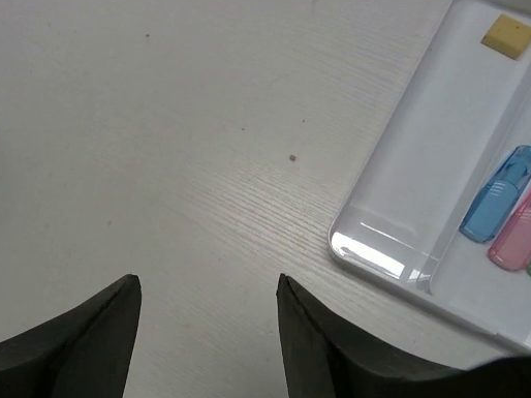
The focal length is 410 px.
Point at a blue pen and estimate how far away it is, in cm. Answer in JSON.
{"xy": [495, 202], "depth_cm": 31.5}
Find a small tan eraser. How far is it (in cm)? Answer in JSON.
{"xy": [508, 36], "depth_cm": 33.4}
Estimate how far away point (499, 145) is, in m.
0.331
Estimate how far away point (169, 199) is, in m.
0.390
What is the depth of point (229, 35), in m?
0.403
